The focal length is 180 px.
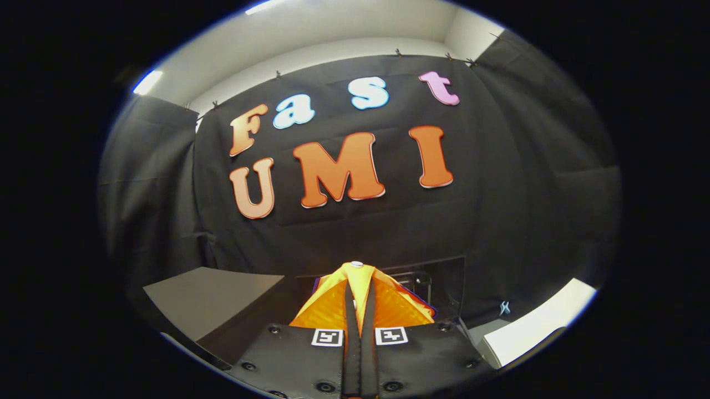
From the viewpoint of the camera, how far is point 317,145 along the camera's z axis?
78.4 centimetres

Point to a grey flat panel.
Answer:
[211,299]

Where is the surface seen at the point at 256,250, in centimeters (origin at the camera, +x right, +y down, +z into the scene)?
(-58.1, 28.0, 88.4)

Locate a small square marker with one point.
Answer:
[327,337]

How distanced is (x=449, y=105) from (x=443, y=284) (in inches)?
37.22

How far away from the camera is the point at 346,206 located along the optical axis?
30.77 inches

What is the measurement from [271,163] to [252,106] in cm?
54.9

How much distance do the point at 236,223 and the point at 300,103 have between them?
865mm

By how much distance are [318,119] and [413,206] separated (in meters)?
0.661

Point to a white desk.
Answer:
[538, 327]

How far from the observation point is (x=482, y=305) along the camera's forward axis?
75.8cm

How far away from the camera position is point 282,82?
2.702 feet

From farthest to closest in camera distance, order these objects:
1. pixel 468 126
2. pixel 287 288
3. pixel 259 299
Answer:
pixel 468 126
pixel 287 288
pixel 259 299

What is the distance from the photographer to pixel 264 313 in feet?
0.886

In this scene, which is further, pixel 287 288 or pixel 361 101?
pixel 361 101

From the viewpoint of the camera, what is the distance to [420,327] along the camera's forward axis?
6.1 cm

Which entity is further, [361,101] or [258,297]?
[361,101]

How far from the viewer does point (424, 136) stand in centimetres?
73.5

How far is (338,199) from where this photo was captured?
0.781 meters

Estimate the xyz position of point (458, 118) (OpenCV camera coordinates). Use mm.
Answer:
(506, -520, 721)
